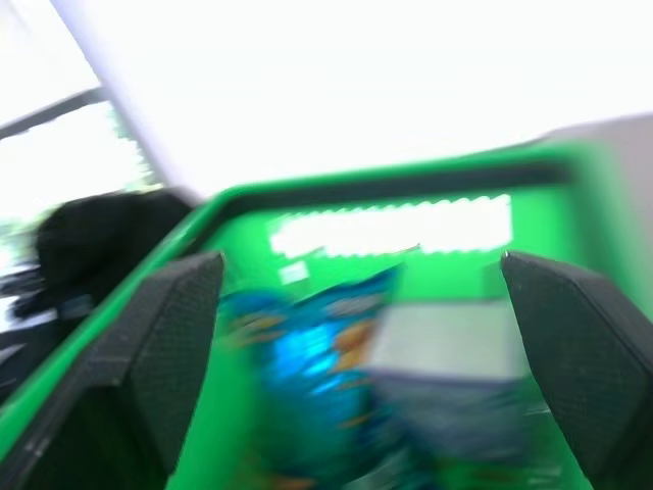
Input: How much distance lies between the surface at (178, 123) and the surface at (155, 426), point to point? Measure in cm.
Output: 82.8 cm
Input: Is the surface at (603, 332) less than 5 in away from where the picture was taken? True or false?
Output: true
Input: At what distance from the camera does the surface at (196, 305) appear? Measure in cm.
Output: 8.2 cm
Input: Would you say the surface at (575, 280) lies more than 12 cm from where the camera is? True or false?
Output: false
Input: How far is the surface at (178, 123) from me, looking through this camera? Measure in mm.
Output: 798 mm
